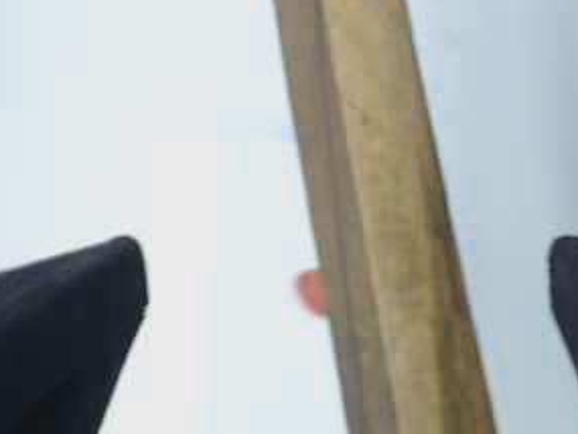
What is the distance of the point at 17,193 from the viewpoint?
37.5 cm

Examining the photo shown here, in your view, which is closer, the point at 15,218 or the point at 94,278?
the point at 94,278

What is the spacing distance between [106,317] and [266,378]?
0.223 metres

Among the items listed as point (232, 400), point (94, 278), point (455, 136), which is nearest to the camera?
point (94, 278)

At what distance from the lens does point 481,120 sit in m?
0.438

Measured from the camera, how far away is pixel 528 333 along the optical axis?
0.401 m

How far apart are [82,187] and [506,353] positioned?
135 mm

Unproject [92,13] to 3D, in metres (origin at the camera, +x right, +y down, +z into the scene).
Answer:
(-0.061, -0.063, 0.413)

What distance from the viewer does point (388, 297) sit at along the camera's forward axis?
0.107 metres

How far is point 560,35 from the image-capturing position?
46.8 centimetres

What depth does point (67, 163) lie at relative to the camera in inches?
15.15

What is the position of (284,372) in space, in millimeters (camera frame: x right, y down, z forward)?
(-1, 43, 367)

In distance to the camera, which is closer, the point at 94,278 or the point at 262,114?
the point at 94,278

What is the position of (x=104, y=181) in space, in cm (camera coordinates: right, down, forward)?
(-5.3, -1.0, 38.6)

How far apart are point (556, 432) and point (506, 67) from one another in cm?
13.3

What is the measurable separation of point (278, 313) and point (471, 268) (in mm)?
68

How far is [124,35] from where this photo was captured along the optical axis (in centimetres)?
41.3

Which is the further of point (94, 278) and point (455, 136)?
point (455, 136)

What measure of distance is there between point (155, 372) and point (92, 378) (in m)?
0.215

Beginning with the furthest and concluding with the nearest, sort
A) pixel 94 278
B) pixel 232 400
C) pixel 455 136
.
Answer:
pixel 455 136
pixel 232 400
pixel 94 278

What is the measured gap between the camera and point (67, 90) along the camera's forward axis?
0.397 m

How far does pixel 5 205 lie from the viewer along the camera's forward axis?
37.3 cm

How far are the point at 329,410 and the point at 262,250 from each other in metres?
0.051
